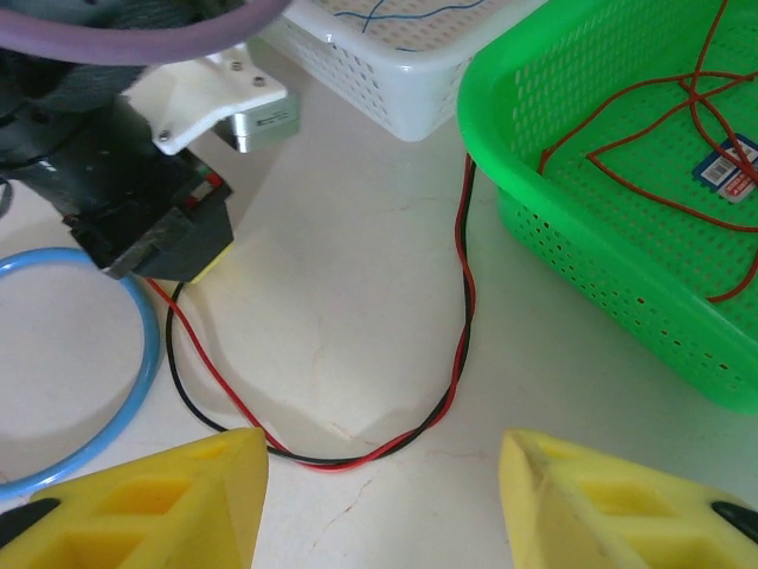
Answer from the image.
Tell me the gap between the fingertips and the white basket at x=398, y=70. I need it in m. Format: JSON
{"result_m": 0.196}
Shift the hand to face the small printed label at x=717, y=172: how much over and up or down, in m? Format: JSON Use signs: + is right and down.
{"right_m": 0.225, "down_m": 0.000}
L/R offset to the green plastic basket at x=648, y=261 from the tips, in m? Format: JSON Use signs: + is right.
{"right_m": 0.108}
